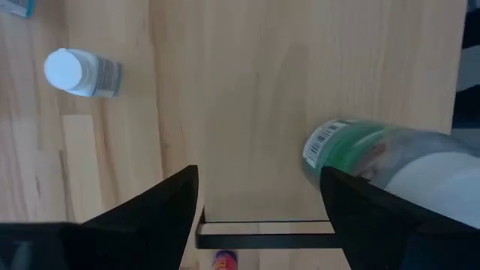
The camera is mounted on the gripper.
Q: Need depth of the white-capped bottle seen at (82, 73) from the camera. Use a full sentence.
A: The photo places the white-capped bottle seen at (82, 73) at a depth of 24.9 cm.
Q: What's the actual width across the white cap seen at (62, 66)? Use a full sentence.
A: The width across the white cap seen at (62, 66) works out to 3.9 cm.
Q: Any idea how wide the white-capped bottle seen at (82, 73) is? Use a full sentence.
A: The white-capped bottle seen at (82, 73) measures 4.9 cm across.
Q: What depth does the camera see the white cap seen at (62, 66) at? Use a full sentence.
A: The white cap seen at (62, 66) lies at roughly 24.5 cm from the camera.
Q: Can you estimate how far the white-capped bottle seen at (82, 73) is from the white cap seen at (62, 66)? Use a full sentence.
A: The white-capped bottle seen at (82, 73) lies at a distance from the white cap seen at (62, 66) of about 2.0 cm.
